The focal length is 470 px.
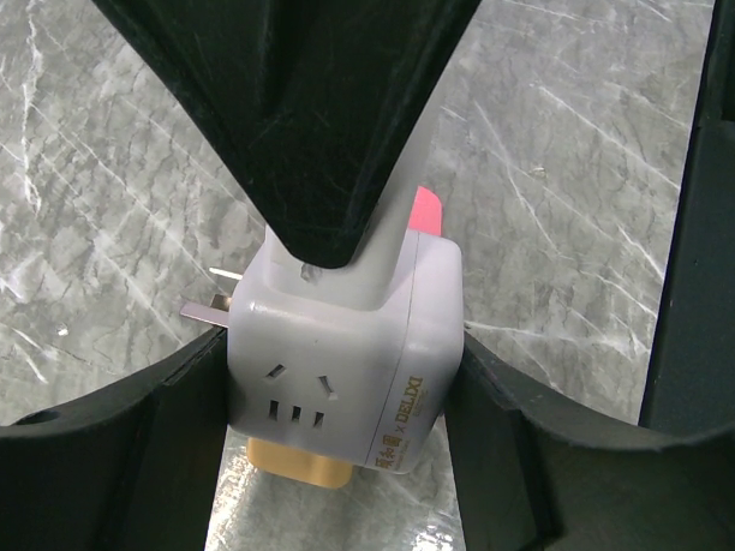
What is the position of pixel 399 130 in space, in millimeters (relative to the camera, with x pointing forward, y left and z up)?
(74, -5, 23)

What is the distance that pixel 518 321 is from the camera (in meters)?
0.221

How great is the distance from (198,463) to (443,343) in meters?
0.064

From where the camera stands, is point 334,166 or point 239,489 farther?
point 239,489

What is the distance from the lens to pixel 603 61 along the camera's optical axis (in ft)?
0.904

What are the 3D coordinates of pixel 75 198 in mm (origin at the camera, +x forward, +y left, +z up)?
(232, 147, 39)

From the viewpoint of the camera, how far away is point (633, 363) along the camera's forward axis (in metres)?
0.216

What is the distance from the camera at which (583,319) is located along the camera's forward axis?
8.74 inches

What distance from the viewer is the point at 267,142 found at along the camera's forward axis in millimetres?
80

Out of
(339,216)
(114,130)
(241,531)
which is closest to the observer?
(339,216)

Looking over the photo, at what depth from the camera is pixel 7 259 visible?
0.219m

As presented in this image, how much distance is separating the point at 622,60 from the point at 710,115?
0.057m

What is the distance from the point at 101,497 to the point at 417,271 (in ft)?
0.279

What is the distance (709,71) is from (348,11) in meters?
0.304

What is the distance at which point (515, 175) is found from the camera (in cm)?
24.7

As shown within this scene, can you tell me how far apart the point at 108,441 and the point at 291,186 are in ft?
0.167

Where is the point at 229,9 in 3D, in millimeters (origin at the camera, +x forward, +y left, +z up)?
(65, 19, 37)

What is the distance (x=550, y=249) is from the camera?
0.233 metres

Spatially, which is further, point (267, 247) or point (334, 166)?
point (267, 247)

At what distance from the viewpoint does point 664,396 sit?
0.210m

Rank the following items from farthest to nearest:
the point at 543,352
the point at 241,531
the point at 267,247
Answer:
1. the point at 543,352
2. the point at 241,531
3. the point at 267,247

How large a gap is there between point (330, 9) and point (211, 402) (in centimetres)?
9.3

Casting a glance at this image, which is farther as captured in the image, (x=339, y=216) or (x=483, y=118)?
(x=483, y=118)
